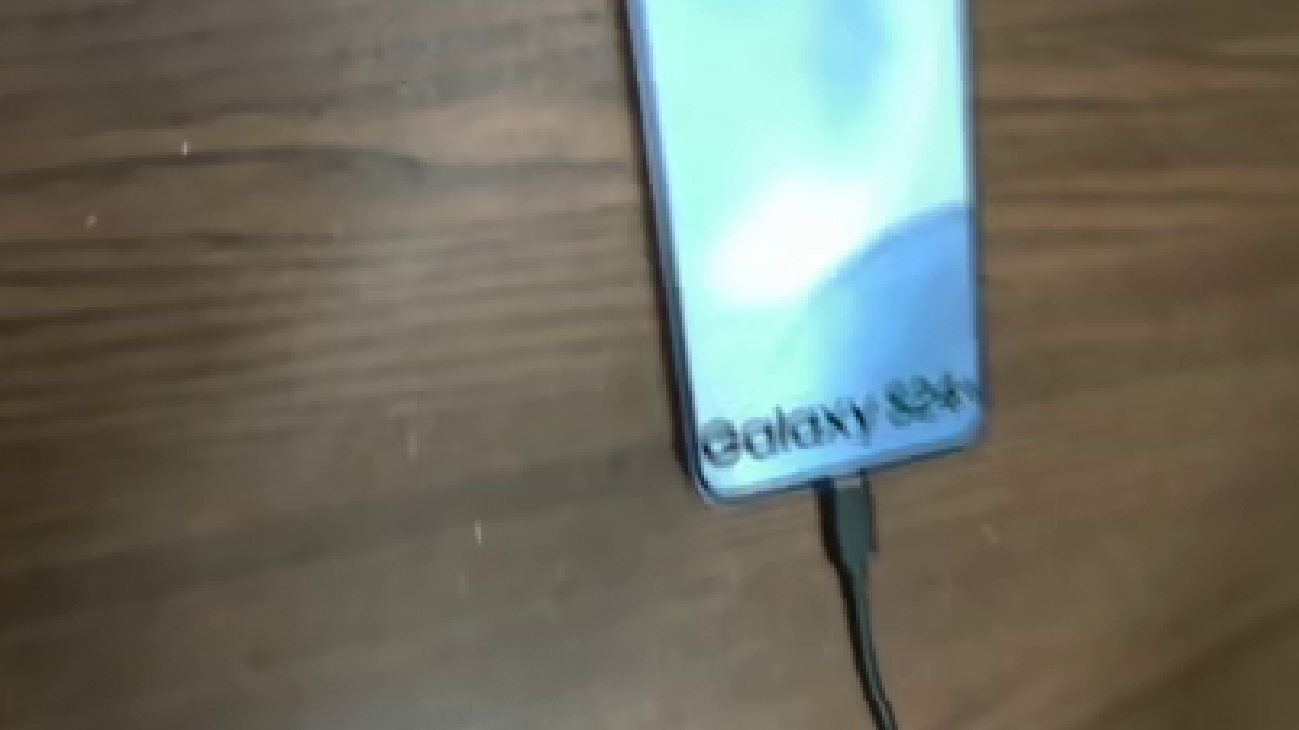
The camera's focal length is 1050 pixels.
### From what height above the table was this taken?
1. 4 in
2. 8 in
2

